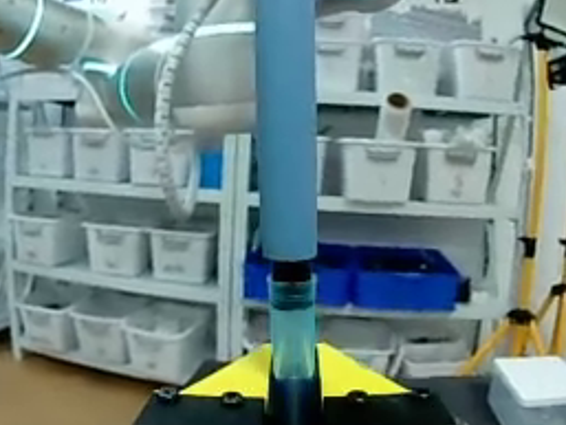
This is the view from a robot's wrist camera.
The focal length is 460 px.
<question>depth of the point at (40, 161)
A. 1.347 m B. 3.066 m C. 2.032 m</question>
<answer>C</answer>
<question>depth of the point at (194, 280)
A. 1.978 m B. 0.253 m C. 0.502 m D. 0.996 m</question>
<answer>A</answer>
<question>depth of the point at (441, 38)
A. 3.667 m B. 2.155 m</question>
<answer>B</answer>
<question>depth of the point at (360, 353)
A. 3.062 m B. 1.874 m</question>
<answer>B</answer>
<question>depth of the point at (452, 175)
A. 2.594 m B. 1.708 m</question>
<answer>B</answer>
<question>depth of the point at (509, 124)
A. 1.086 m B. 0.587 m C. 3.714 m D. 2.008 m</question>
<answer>D</answer>
